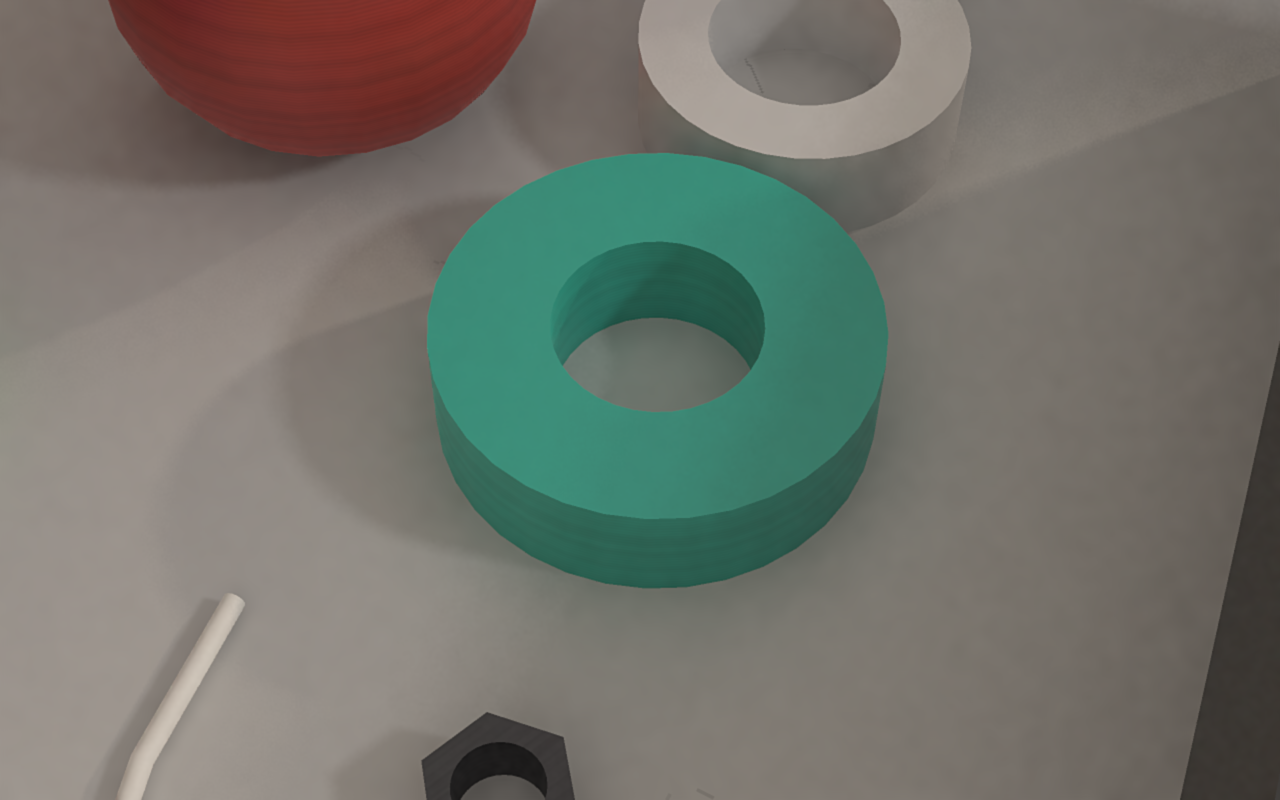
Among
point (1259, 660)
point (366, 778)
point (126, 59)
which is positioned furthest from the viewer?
point (126, 59)

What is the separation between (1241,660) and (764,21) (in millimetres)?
151

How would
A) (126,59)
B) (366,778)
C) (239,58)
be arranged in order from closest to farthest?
(366,778) < (239,58) < (126,59)

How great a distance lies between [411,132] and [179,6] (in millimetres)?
43

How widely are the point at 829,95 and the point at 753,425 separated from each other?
0.087m

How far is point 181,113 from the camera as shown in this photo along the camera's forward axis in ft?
1.175

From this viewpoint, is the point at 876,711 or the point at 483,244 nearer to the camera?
the point at 876,711

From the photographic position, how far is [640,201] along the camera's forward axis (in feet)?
1.056

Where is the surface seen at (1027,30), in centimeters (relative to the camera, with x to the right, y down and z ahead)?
(6.9, -6.6, 37.1)

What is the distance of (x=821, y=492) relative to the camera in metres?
0.300

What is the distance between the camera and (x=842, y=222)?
34.1 centimetres

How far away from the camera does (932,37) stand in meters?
0.343

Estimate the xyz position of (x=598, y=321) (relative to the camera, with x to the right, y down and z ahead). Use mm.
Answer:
(-7, -12, 329)

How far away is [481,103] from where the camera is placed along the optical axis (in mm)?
360

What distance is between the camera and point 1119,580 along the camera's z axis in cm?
30.5

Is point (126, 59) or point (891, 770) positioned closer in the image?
point (891, 770)

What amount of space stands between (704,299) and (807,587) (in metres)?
0.051

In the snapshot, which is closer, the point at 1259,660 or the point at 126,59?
the point at 1259,660

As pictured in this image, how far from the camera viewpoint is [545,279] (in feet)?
1.026

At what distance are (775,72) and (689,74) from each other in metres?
0.031

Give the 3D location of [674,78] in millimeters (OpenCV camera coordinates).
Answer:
(6, -52, 337)

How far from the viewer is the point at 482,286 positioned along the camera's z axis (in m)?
0.312
